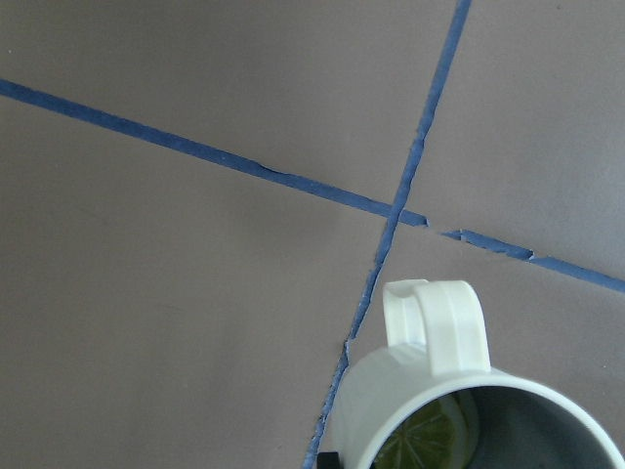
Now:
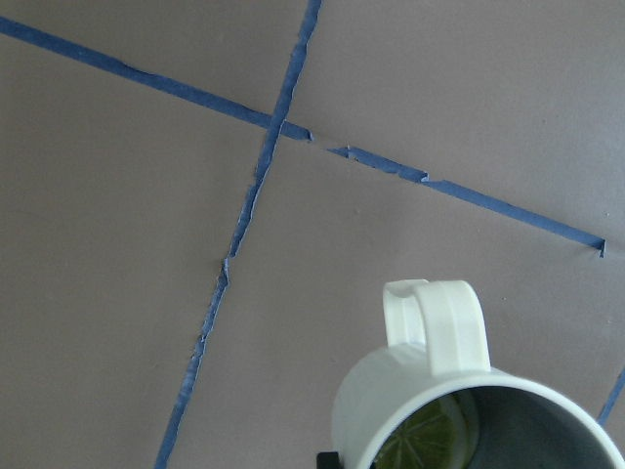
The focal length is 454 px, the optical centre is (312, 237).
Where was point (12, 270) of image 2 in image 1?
[150, 360]
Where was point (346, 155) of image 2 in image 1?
[458, 238]
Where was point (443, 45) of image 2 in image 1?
[547, 133]
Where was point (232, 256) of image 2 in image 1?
[353, 338]
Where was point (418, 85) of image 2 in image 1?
[524, 171]
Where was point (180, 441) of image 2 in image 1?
out of view
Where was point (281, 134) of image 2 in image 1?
[400, 221]
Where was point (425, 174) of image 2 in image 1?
[531, 252]
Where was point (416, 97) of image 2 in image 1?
[522, 181]
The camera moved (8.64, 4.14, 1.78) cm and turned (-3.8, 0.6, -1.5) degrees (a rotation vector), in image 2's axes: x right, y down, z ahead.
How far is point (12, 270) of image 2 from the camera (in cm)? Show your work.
Same point in image 1: (150, 360)
Lens distortion: small
Corrected for the turn = (150, 360) rotated by (3.8, -0.6, 1.5) degrees = (144, 324)
Parallax in x = 144 - 12 = 132 px
Pixels from centre = 144 - 312 = -168 px
Depth = (focal length · move right - pixels from centre · move ahead) / parallax = (454 · 8.64 - (-168) · 1.78) / 132 = (3922.56 - (-299.04)) / 132 = 4221.6 / 132 = 32.0 cm
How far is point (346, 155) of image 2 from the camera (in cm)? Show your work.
Same point in image 1: (458, 238)
Lens distortion: small
Corrected for the turn = (458, 238) rotated by (3.8, -0.6, 1.5) degrees = (453, 212)
Parallax in x = 453 - 346 = 107 px
Pixels from centre = 453 - 312 = 141 px
Depth = (focal length · move right - pixels from centre · move ahead) / parallax = (454 · 8.64 - 141 · 1.78) / 107 = (3922.56 - 250.98) / 107 = 3671.58 / 107 = 34.3 cm
